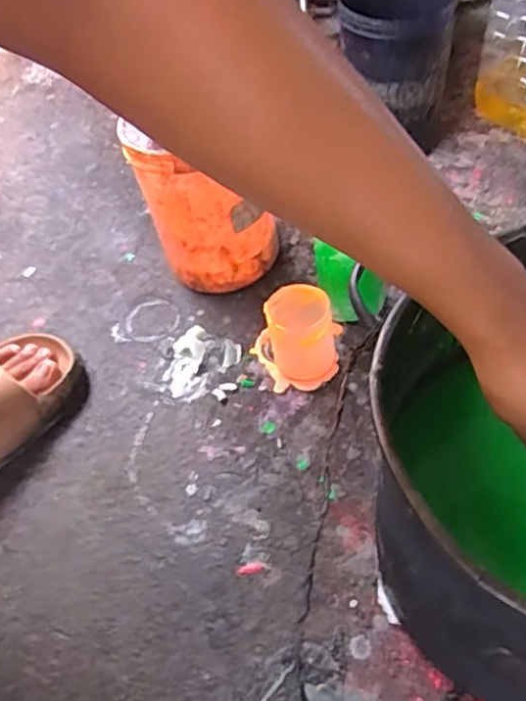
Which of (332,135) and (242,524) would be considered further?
(242,524)

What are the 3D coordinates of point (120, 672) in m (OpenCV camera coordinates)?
(-0.103, 0.238, 0.485)

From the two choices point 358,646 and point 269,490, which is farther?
point 269,490

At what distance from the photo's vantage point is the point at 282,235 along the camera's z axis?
0.733 m

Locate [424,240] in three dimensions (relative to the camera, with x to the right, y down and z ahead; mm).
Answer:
(79, -53, 299)

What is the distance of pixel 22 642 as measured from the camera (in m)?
0.520

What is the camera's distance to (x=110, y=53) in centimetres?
25.2

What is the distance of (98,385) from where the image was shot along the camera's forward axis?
2.128ft

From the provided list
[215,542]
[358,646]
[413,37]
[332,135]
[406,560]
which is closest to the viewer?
[332,135]

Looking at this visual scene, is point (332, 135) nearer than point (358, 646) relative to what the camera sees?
Yes

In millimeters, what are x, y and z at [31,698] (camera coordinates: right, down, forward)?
(-170, 260, 493)

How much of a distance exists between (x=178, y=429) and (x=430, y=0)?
53.3 centimetres

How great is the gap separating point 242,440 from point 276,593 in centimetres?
13.9

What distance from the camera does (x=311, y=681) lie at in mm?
452

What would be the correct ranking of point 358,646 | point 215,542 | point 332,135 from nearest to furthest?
point 332,135
point 358,646
point 215,542

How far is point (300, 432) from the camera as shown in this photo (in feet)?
1.881

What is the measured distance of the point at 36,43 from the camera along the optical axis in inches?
9.96

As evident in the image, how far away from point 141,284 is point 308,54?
49.6cm

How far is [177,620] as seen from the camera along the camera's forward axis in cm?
49.6

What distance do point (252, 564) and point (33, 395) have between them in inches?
10.60

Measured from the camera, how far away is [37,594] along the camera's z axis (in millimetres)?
541

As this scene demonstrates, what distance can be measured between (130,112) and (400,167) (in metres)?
0.122

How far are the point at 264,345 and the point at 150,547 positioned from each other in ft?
0.714
